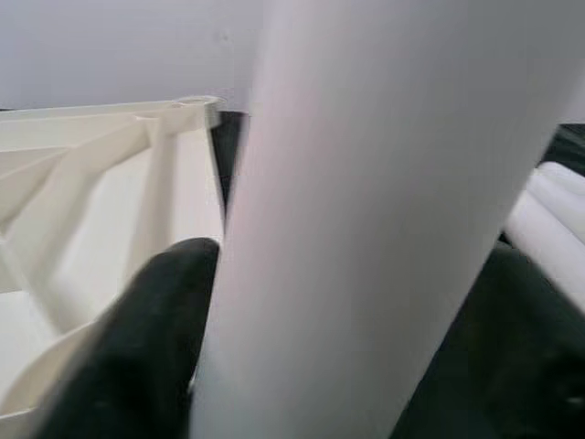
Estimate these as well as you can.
Let me know the depth of point column 529, row 273.
Roughly 7cm.
What is the depth value of point column 260, row 350?
Roughly 6cm.
Range to point column 205, row 336?
Roughly 6cm.
Work out how far point column 553, row 288 is from the camera's viewpoint.
Roughly 7cm.
Find the real distance, not the image one, between point column 260, row 350 and point column 529, row 273.
Roughly 5cm.
